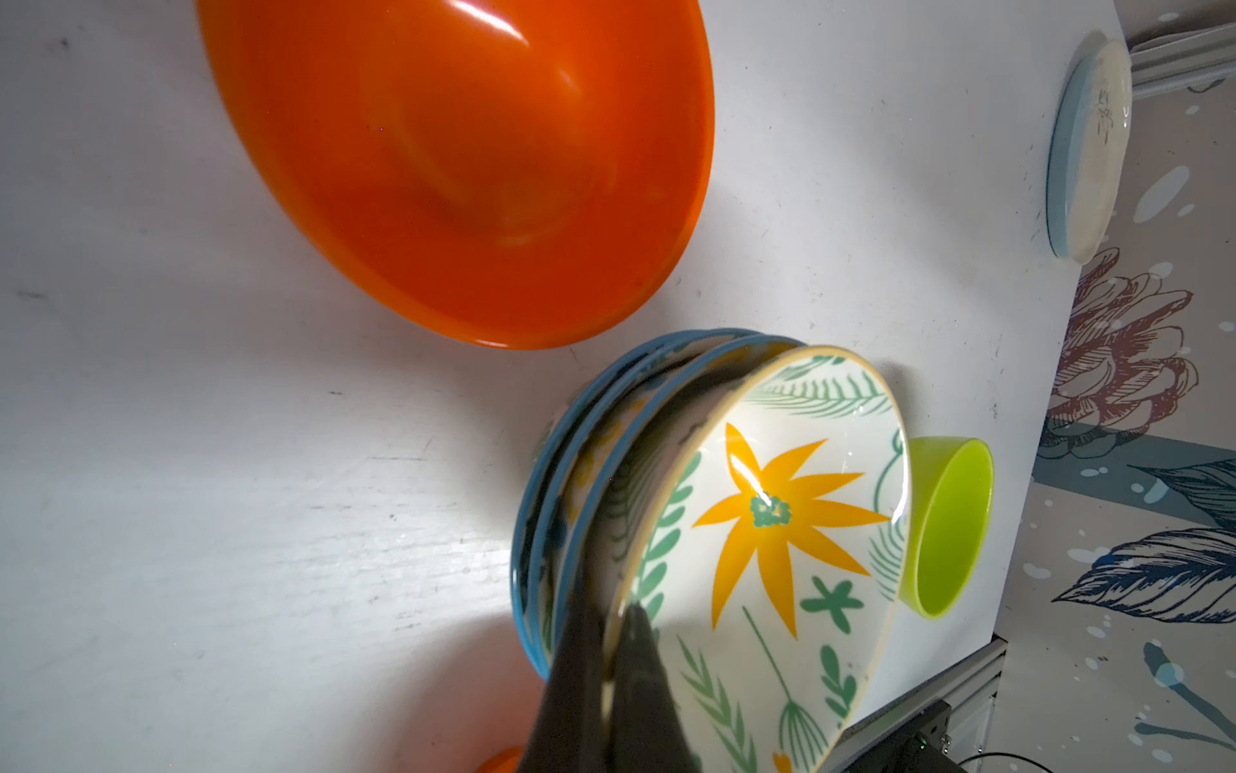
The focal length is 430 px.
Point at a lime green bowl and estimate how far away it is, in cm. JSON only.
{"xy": [950, 462], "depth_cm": 25.4}
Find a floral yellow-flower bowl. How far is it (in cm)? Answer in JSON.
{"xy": [761, 572], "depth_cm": 16.0}
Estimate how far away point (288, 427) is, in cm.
12.7
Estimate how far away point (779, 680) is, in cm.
14.5
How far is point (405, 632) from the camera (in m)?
0.154
